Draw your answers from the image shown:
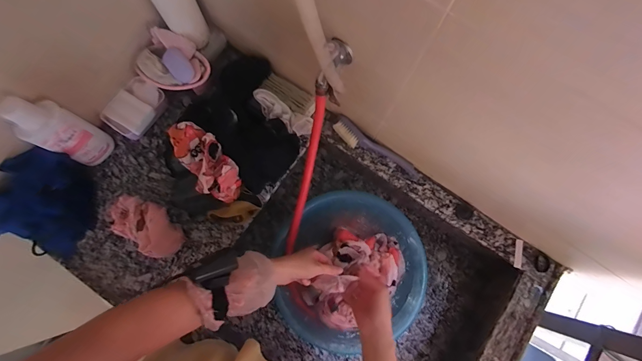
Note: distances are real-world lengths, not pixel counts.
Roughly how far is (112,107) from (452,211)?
0.80 meters

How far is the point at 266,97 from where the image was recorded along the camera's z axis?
0.68m

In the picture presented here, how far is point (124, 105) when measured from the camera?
2.327 ft

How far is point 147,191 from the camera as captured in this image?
0.68 meters

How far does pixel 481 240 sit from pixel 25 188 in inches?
35.71

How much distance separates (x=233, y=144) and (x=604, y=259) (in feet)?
2.36

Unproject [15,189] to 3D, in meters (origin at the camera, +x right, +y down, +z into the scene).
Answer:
(-0.551, 0.016, 0.561)

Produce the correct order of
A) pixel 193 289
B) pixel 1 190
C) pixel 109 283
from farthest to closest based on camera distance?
1. pixel 109 283
2. pixel 1 190
3. pixel 193 289

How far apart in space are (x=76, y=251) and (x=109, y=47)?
1.383 feet

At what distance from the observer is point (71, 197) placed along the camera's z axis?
2.072 ft

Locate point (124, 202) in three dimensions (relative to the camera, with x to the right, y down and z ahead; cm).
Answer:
(-38.9, 4.4, 61.6)

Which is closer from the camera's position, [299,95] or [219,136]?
[219,136]

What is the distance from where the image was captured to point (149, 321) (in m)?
0.39

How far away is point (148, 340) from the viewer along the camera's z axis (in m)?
0.39

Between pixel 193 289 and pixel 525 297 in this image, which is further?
pixel 525 297

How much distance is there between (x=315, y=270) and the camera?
0.57 m

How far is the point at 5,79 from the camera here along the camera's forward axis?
1.701ft

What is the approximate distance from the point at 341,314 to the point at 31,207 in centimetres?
63.9

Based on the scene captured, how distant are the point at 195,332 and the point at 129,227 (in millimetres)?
246

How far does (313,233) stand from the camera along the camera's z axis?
0.79 m

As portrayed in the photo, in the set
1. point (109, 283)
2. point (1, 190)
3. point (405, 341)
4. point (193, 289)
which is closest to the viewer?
point (193, 289)

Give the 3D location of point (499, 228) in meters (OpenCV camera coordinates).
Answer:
(0.397, 0.108, 0.691)

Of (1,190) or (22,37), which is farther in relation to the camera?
(1,190)
